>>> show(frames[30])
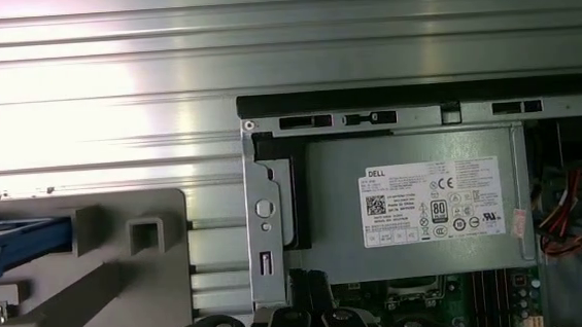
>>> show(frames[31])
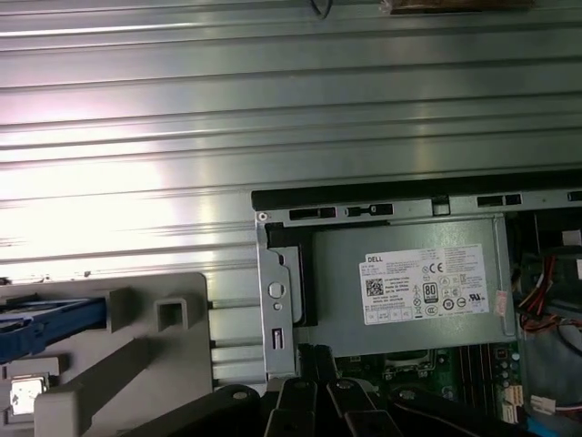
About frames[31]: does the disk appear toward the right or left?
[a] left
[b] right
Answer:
[a] left
